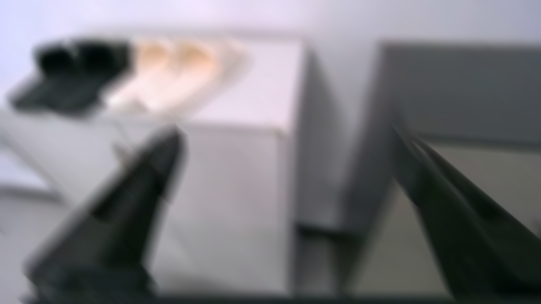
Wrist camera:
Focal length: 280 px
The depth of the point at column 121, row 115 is 0.419 m.
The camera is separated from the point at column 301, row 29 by 0.591 m.
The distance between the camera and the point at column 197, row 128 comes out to 0.417 m.
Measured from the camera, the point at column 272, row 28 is 0.596 m away.
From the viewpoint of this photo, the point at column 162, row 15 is 0.599 m away.
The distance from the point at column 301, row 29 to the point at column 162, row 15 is 0.302 m.
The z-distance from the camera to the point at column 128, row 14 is 0.605 m.
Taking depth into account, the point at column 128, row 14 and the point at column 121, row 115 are 0.321 m apart.
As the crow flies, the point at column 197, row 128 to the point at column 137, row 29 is 0.373 m.
